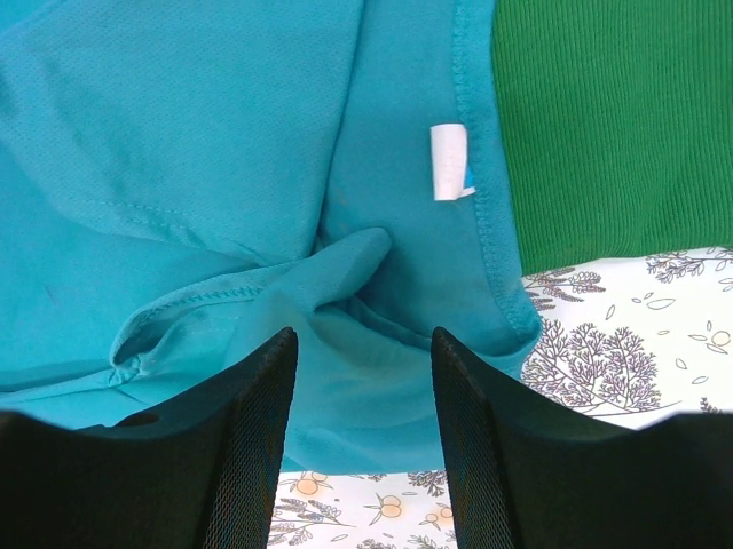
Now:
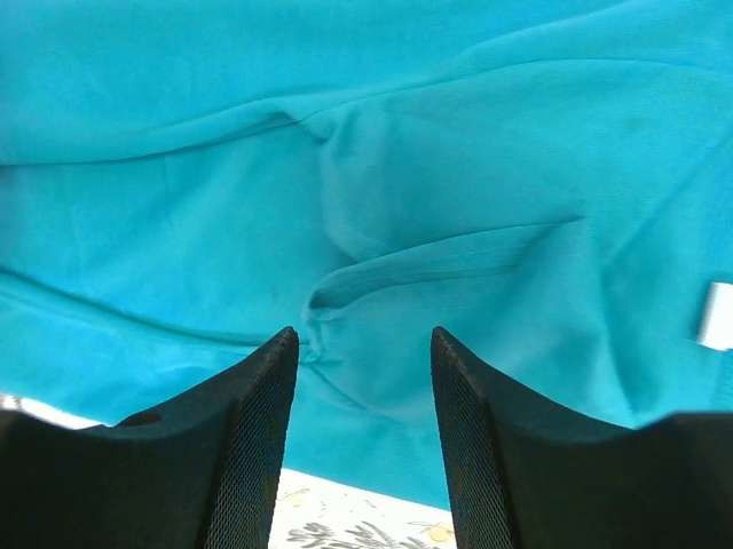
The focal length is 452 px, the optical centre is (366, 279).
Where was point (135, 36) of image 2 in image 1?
out of view
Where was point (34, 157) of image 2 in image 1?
out of view
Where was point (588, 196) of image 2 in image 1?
[275, 80]
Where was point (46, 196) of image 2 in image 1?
out of view
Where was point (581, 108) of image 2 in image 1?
out of view
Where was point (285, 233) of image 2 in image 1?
[31, 224]
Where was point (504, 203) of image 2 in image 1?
[203, 117]
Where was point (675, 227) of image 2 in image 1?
[367, 83]
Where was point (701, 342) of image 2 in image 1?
[437, 199]
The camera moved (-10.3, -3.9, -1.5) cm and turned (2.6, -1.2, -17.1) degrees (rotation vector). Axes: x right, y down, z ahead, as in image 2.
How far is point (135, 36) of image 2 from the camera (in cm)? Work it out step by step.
In image 1: out of view, so can't triangulate
Depth: about 23.1 cm
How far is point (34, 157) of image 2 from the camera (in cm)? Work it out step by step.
In image 1: out of view, so can't triangulate
Depth: about 25.6 cm
